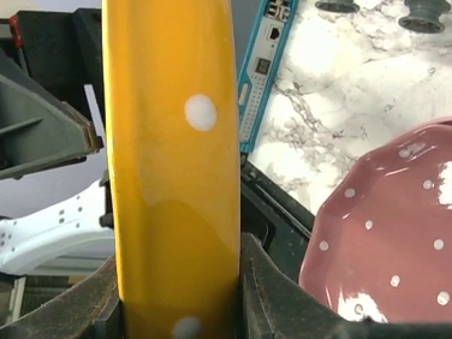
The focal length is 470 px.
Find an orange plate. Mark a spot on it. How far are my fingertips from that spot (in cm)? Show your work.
Where the fingertips would meet: at (196, 244), depth ≈ 14.9 cm
Orange plate: at (168, 71), depth ≈ 8.9 cm
Ahead = object depth - fingertip depth = 8.9 - 14.9 = -6.0 cm
Right of the fingertips ≈ -0.3 cm
Down from the fingertips ≈ -4.0 cm
Distance = √(ahead² + right² + down²) = √((-6.0)² + (-0.3)² + (-4.0)²) = 7.2 cm
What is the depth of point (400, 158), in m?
0.31
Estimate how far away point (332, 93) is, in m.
0.43
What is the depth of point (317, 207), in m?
0.43
